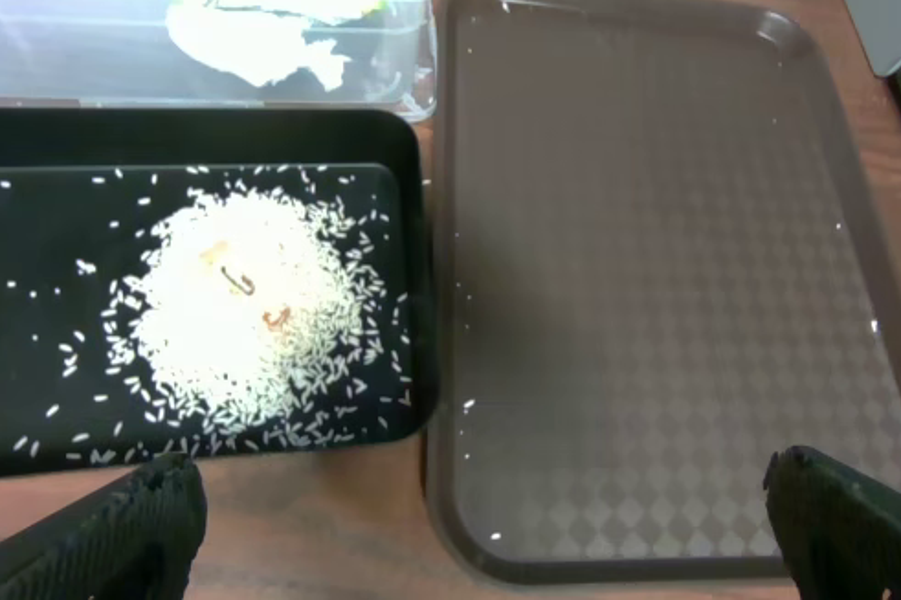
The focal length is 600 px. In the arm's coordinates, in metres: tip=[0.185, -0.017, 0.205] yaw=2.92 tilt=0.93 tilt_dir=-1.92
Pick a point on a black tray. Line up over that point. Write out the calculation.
Black tray: pixel (679, 333)
Spot straight below the gripper: (402, 537)
Gap right in the image ≈ 0.156 m
Gap up in the image ≈ 0.113 m
Image right, in the arm's axes = (cos(yaw), sin(yaw)) = (cos(2.92), sin(2.92)) = (-0.976, 0.220)
Image up, in the arm's axes = (-sin(yaw), cos(yaw)) = (-0.220, -0.976)
Move = gap right × image right + gap up × image up = 0.156 × (-0.976, 0.220) + 0.113 × (-0.220, -0.976) = (-0.177, -0.076) m
Goal = tip + move = (0.185, -0.017) + (-0.177, -0.076) = (0.008, -0.093) m
Distance to move = √((-0.177)² + (-0.076)²) = 0.193 m
Lined up before moving (within 0.02 m)? 0.193 ≥ 0.02, so no
